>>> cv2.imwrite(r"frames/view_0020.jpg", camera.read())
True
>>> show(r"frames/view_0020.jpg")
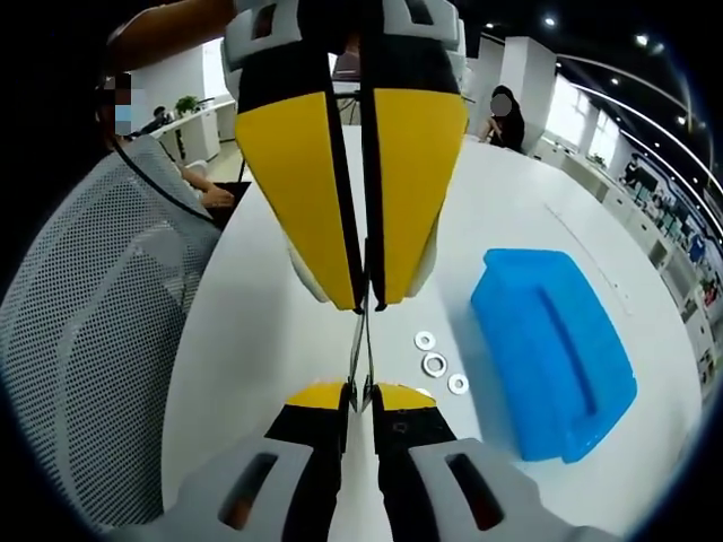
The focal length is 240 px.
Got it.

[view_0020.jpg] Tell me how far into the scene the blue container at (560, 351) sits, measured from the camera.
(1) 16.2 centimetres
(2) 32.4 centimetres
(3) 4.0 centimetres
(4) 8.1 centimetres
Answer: (1) 16.2 centimetres
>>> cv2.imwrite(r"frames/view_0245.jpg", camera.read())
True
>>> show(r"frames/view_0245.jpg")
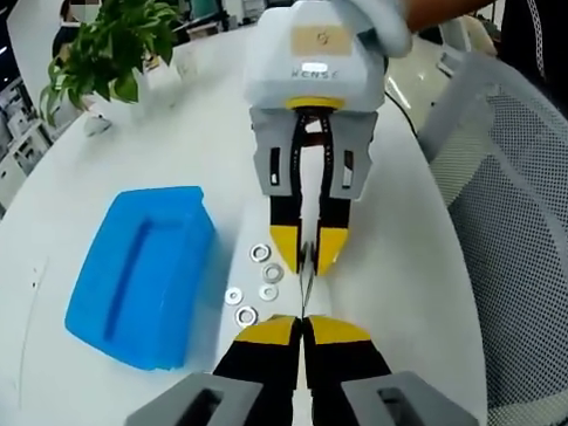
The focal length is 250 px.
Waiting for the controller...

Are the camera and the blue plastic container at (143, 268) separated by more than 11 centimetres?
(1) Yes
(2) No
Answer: (1) Yes
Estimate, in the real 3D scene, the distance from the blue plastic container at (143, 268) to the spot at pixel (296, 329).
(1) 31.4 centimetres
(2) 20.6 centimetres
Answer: (2) 20.6 centimetres
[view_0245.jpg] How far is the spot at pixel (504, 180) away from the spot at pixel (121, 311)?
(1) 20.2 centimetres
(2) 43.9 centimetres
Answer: (2) 43.9 centimetres
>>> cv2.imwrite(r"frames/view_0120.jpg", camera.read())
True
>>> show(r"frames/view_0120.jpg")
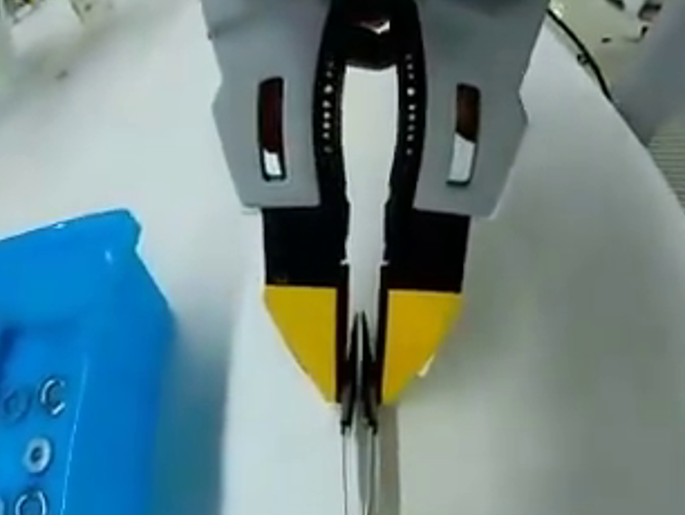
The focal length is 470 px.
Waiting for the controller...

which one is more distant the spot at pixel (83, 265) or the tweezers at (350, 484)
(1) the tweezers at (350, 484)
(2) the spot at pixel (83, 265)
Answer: (2) the spot at pixel (83, 265)
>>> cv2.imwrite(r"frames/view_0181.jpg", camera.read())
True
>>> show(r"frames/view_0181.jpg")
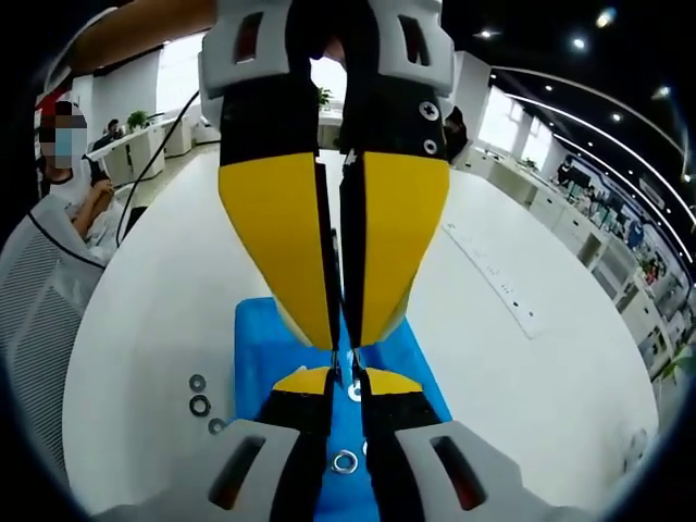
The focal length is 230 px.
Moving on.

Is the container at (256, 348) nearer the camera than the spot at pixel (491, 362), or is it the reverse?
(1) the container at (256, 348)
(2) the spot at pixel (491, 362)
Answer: (1) the container at (256, 348)
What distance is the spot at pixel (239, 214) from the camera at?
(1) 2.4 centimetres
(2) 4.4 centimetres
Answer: (2) 4.4 centimetres
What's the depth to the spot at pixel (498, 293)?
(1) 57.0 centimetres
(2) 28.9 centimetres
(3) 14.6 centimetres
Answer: (2) 28.9 centimetres
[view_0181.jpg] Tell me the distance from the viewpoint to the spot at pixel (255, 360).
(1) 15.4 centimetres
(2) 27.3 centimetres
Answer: (1) 15.4 centimetres
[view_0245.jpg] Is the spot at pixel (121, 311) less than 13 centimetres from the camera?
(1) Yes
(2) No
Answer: (2) No
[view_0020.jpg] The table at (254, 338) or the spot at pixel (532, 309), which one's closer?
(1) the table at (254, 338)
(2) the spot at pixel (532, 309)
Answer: (1) the table at (254, 338)
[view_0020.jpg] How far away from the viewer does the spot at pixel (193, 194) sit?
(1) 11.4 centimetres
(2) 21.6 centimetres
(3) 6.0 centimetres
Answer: (2) 21.6 centimetres
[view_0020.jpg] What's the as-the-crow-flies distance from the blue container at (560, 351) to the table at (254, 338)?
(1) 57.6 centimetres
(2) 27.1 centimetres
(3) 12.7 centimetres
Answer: (2) 27.1 centimetres
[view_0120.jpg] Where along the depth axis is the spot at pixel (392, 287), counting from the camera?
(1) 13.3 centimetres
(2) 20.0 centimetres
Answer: (1) 13.3 centimetres
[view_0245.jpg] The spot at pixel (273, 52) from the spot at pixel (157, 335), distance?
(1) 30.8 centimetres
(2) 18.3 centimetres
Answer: (2) 18.3 centimetres
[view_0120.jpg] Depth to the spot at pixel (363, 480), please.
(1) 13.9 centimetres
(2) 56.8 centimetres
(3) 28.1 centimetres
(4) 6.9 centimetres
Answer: (1) 13.9 centimetres
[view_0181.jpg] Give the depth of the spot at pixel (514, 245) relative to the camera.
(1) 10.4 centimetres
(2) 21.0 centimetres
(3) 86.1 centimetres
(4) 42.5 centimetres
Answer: (4) 42.5 centimetres
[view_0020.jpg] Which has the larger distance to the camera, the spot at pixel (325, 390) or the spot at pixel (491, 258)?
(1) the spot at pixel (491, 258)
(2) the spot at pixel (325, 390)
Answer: (1) the spot at pixel (491, 258)
